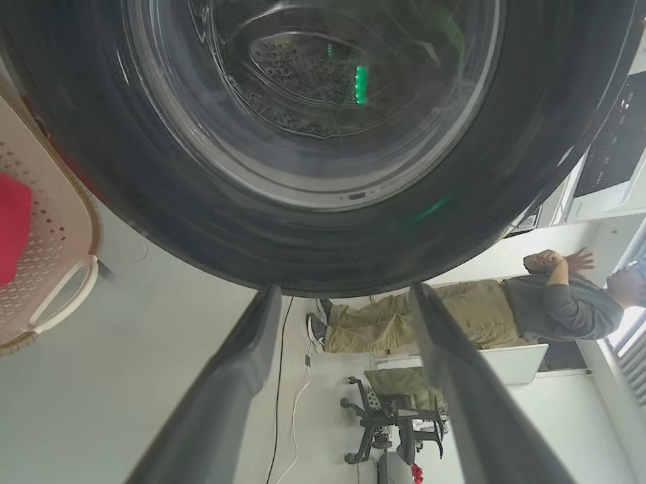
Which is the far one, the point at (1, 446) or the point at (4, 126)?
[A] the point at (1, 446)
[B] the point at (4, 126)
A
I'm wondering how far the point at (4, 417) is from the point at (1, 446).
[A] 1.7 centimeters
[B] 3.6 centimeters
B
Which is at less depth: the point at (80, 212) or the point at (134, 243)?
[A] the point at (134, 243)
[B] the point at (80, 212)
B
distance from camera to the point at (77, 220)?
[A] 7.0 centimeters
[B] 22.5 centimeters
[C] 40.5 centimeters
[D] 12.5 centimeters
C
